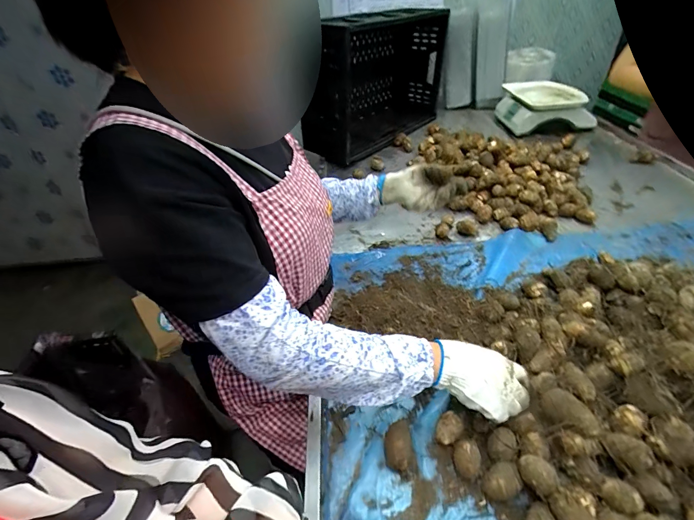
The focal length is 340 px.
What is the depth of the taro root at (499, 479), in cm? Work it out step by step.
Edges: (481, 484), (523, 484)
Real size ≈ 5.3 cm
Size in pixels = 523 − 481 = 42 px
Distance = focal length × real size / size in pixels = 340 × 5.3 / 42 = 42.9 cm
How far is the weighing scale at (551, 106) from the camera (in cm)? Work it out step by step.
Edges: (494, 110), (589, 102)
Real size ≈ 36.8 cm
Size in pixels = √((589 − 494)² + (110 − 102)²) = 95 px
Distance = focal length × real size / size in pixels = 340 × 36.8 / 95 = 131.7 cm
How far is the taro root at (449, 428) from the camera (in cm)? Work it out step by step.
Edges: (448, 410), (448, 445)
Real size ≈ 5.1 cm
Size in pixels = 445 − 410 = 35 px
Distance = focal length × real size / size in pixels = 340 × 5.1 / 35 = 49.5 cm
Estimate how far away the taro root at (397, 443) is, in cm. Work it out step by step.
Edges: (397, 420), (407, 474)
Real size ≈ 7.8 cm
Size in pixels = √((407 − 397)² + (474 − 420)²) = 55 px
Distance = focal length × real size / size in pixels = 340 × 7.8 / 55 = 48.2 cm
